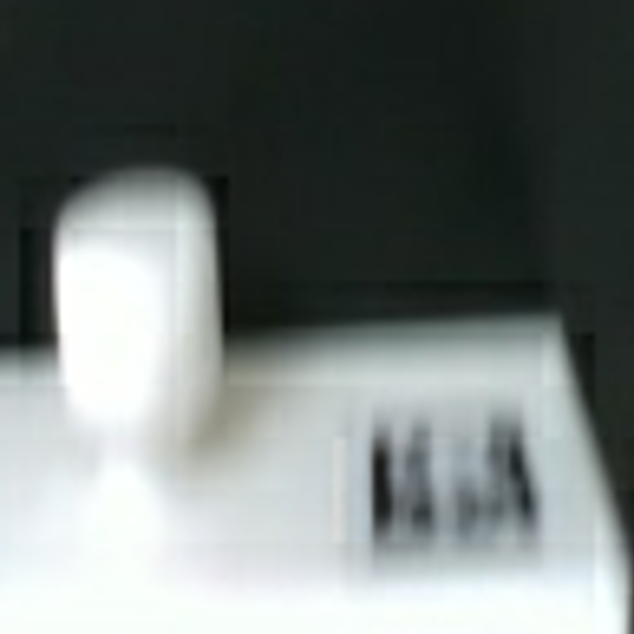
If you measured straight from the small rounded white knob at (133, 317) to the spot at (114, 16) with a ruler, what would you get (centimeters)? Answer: 4
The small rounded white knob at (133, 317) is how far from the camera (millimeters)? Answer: 119
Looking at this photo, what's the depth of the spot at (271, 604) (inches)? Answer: 4
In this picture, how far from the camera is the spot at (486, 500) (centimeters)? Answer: 12
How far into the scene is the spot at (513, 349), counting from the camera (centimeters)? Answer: 15
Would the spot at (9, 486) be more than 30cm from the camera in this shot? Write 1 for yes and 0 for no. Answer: 0
